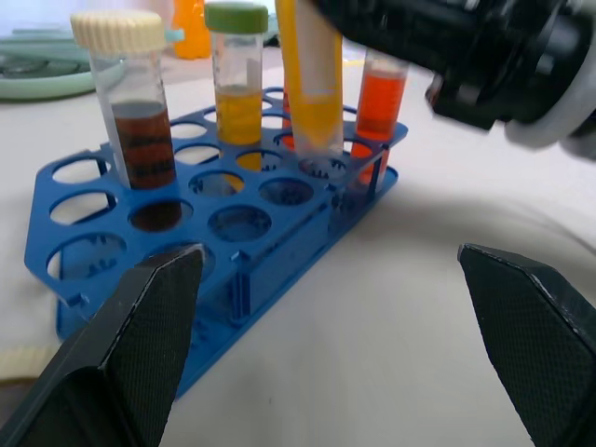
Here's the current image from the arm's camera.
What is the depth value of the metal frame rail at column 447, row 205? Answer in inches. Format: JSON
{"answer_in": null}

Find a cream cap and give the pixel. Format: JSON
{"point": [119, 33]}

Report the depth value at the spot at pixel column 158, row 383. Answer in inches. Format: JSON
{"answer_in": 2.8}

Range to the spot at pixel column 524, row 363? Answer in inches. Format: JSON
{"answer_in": 2.9}

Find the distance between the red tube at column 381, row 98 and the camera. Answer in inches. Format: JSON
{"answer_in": 9.2}

